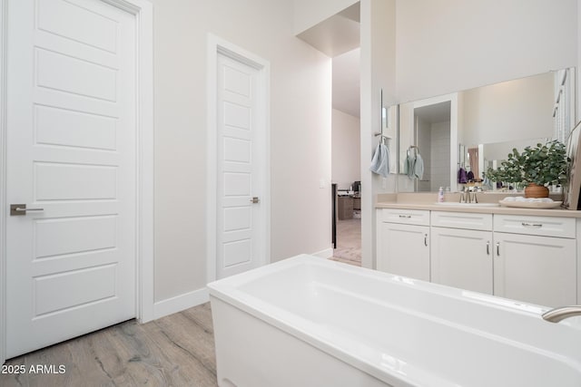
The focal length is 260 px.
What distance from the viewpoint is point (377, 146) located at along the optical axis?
2.58 m

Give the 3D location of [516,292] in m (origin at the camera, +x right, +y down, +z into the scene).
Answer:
(1.46, 0.64, 1.70)

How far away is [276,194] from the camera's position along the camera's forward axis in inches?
115

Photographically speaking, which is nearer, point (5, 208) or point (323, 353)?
point (323, 353)

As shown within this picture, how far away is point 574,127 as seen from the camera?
5.74 ft

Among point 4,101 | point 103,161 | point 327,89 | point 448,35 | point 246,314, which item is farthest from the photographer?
point 327,89

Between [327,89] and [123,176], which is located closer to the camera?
[123,176]

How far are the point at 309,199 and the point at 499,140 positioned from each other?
1.99m

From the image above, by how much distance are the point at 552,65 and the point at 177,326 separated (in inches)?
135

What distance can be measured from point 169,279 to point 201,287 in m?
0.30

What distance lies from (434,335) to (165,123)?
2.15 m

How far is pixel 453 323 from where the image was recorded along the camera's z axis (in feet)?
3.45

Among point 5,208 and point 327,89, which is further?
point 327,89

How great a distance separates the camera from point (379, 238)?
2.44m

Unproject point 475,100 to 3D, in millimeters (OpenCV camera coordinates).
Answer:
(1653, -837, 2350)

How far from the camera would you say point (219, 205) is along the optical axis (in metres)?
2.46

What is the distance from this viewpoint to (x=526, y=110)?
2086 millimetres

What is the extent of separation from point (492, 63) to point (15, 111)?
11.4 ft

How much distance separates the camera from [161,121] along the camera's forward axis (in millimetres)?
2008

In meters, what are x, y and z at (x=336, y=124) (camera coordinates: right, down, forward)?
(1.34, -2.01, 7.67)

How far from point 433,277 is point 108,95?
276cm

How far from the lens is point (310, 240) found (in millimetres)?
3416

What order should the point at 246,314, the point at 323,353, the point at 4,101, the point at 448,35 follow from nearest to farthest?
the point at 323,353
the point at 246,314
the point at 4,101
the point at 448,35
